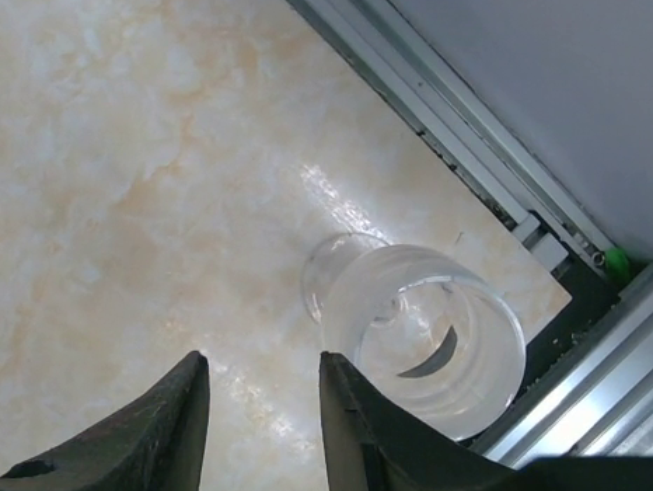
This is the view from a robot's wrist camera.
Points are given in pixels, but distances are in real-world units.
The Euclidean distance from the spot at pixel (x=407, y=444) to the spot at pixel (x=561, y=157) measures 350 millimeters.
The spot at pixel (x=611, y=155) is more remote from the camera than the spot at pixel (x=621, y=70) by 66 millimeters.
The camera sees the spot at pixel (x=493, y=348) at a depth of 191 millimeters.
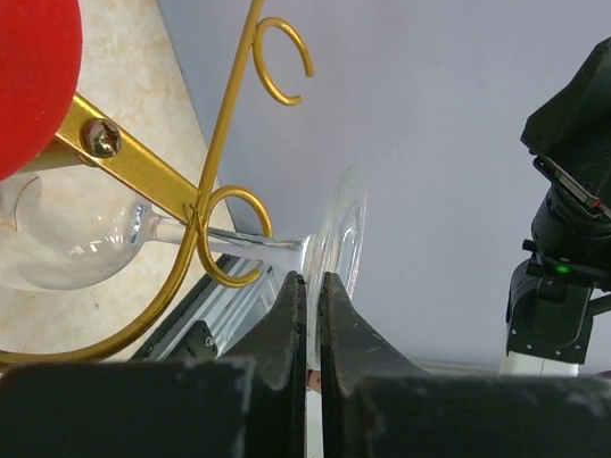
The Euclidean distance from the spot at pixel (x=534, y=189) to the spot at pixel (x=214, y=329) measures 501 millimeters.
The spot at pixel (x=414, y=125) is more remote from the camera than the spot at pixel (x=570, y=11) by 129 millimeters.
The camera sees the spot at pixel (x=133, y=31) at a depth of 549 millimeters.
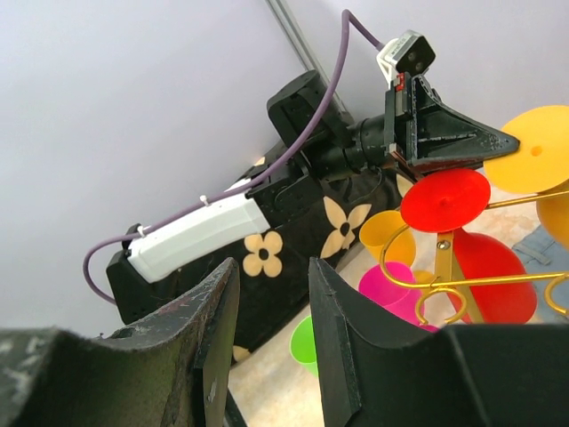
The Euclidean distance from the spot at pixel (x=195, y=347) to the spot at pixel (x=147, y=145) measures 813 millimeters.
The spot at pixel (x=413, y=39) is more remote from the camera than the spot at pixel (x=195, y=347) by 284 millimeters.
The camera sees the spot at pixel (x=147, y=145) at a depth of 801 millimeters.
